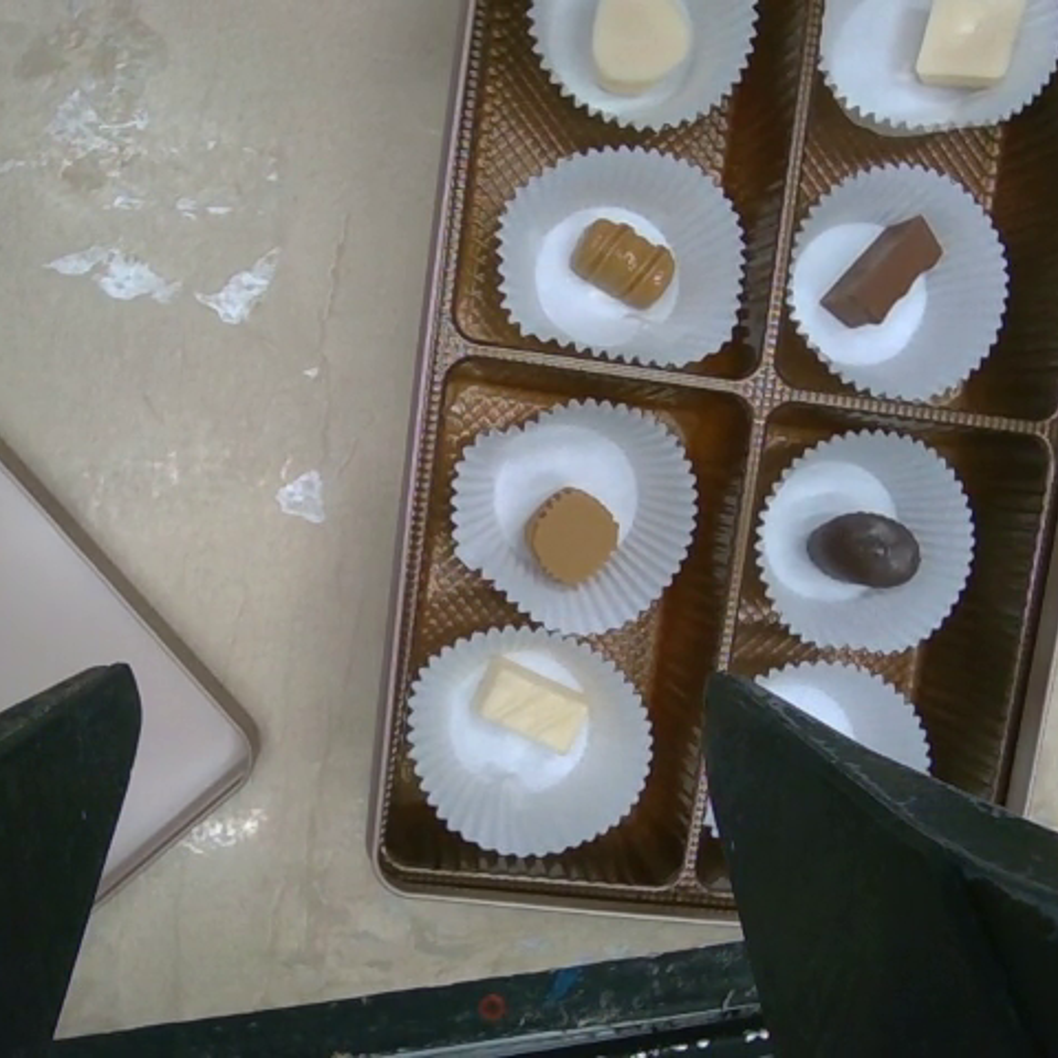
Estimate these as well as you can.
(1) Which side of the empty cup is the white block at (534, 706) not on, right or left? Format: JSON
Solution: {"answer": "right"}
(2) With the camera turned upside down around its lens axis, which side of the tan round would the empty cup be on, left or right? Format: JSON
Solution: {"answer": "left"}
